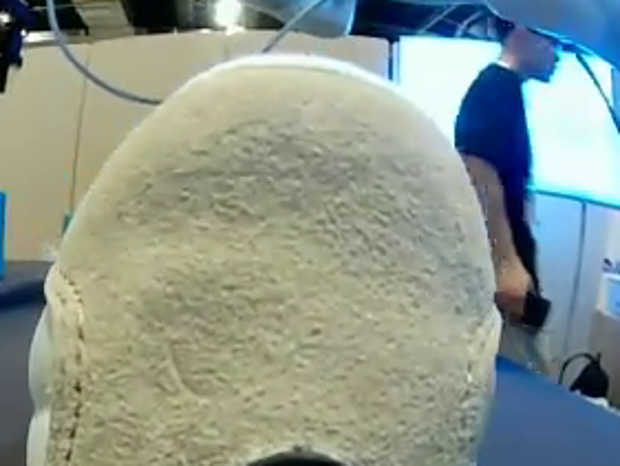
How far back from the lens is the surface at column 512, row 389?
1.2 feet or so.
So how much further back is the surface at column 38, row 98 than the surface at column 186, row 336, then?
7.0 feet behind.
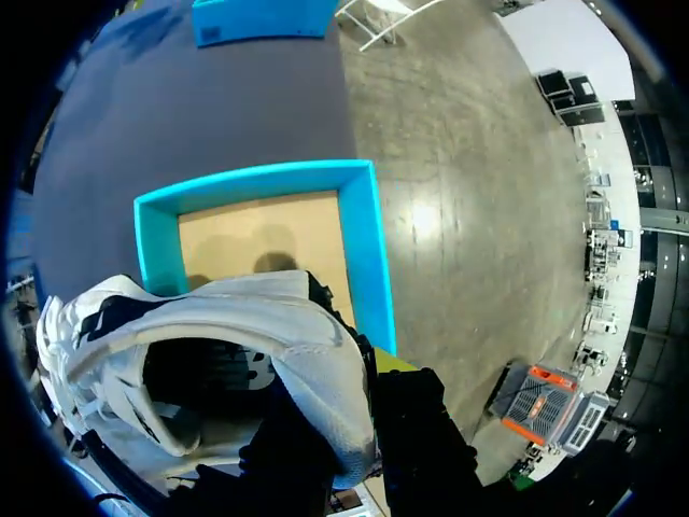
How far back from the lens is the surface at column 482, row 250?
5.6 feet or so.
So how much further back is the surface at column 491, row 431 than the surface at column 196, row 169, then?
7.3 feet behind.
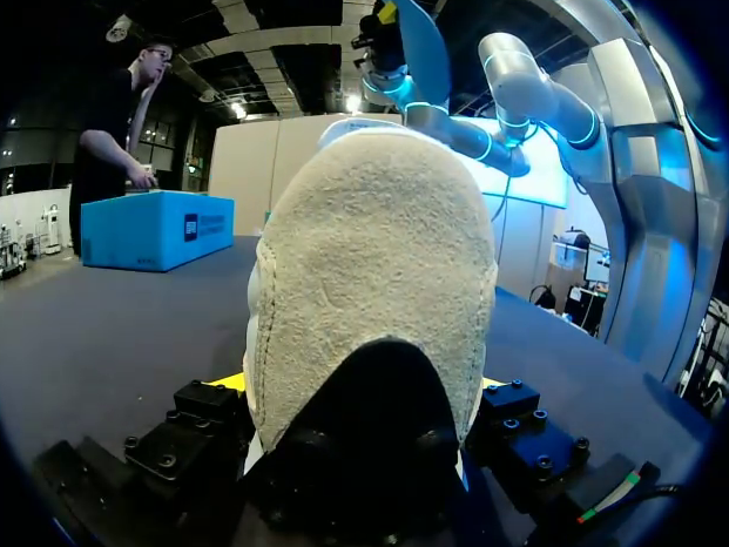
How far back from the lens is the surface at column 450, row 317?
0.2 feet or so.
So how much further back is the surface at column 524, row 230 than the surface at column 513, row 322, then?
6.2 feet behind.
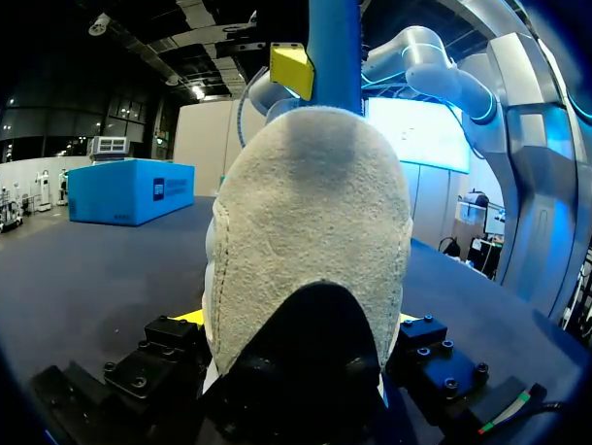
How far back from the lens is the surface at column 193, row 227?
1.2 feet or so.
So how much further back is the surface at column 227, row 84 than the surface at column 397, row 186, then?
12.7 feet behind.
